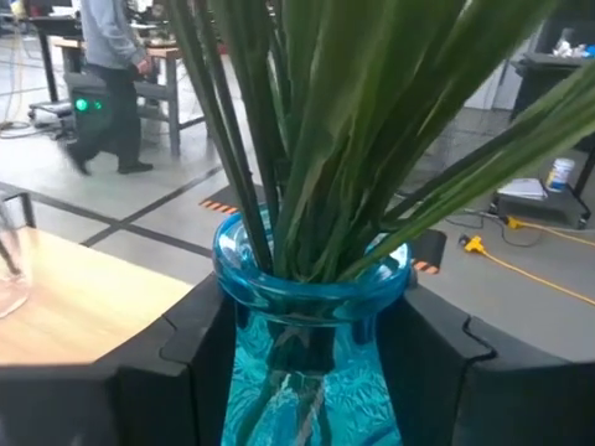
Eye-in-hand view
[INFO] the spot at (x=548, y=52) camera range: 254.5 cm
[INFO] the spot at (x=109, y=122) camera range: 321.9 cm
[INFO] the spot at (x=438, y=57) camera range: 6.7 cm
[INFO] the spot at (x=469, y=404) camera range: 6.3 cm
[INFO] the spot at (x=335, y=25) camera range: 6.2 cm
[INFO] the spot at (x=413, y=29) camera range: 6.4 cm
